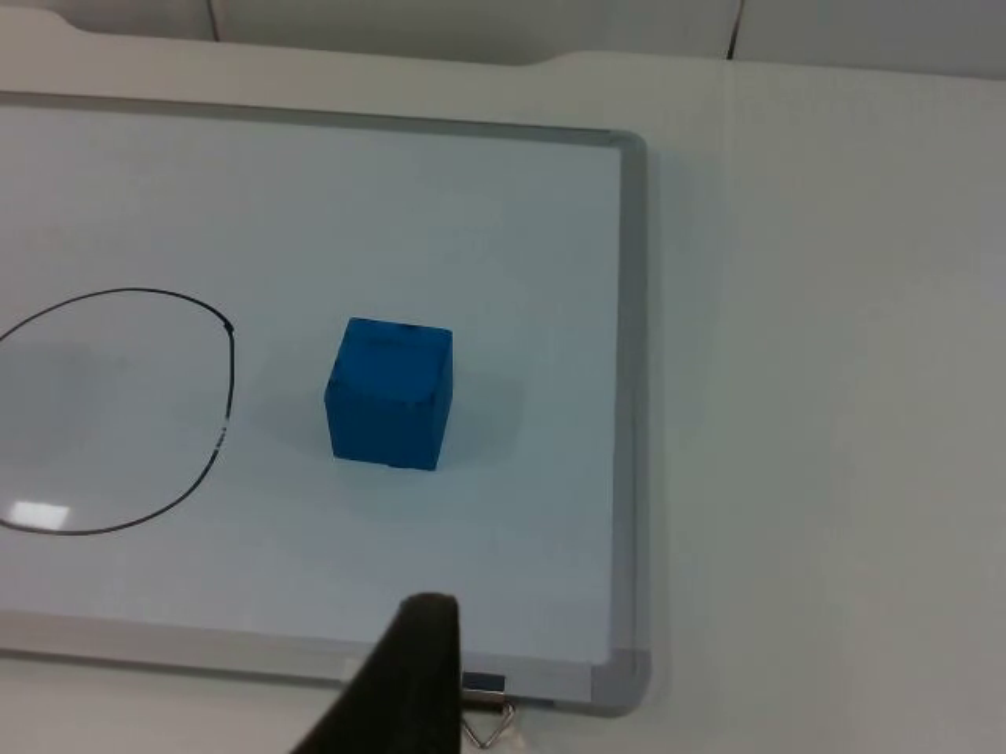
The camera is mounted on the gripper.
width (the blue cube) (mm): 59
